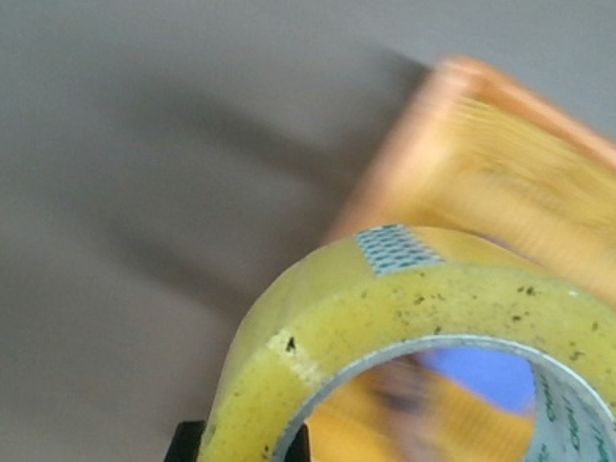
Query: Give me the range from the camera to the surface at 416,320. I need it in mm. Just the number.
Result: 119
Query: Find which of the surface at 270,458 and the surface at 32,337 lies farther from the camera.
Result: surface at 32,337
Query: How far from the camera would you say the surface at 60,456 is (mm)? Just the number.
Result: 393
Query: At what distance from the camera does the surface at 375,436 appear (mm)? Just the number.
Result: 370
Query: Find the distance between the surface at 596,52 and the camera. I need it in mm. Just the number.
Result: 328
